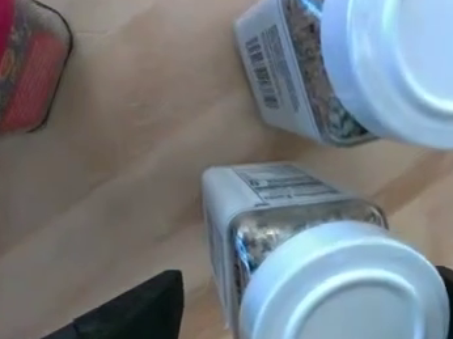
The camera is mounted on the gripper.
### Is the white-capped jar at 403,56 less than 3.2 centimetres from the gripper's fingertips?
Nope

